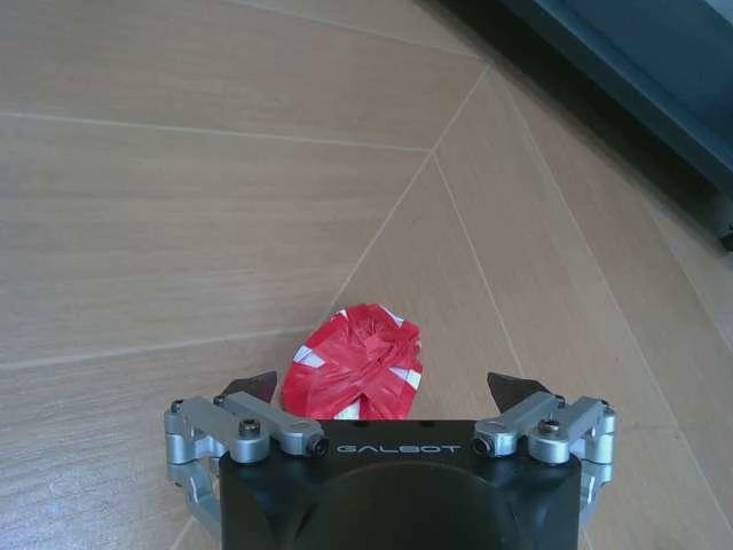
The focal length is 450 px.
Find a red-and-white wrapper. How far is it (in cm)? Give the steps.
Location: (356, 364)
Opposite edges: (291, 362), (420, 362)
Size in the image = 420 - 291 = 129 px
True size ≈ 6.7 cm
Depth = focal length · true size / size in the image = 450 · 6.7 / 129 = 23.4 cm
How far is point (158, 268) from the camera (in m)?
0.242
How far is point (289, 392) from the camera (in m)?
0.226
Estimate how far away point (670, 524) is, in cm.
31.7
